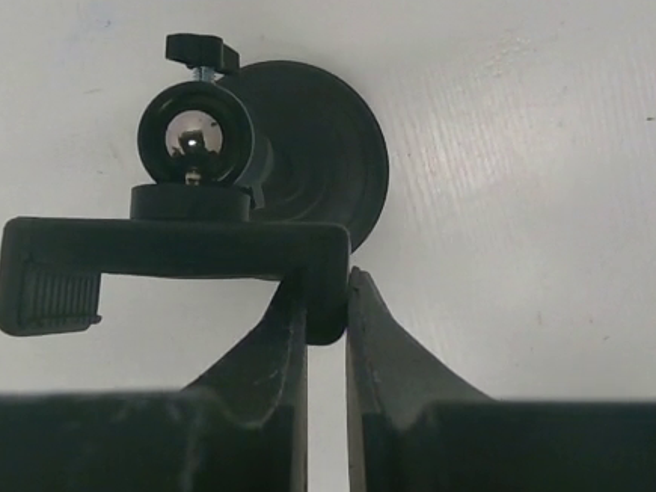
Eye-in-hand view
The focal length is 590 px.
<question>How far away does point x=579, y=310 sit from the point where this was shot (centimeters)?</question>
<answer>31.9 centimeters</answer>
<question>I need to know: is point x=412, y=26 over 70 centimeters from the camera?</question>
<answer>no</answer>
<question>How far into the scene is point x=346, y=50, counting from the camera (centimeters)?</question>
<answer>30.4 centimeters</answer>
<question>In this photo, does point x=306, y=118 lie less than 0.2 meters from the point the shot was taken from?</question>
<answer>no</answer>
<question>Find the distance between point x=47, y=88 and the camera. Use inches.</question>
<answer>12.4 inches</answer>
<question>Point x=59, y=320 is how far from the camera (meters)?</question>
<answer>0.132 meters</answer>
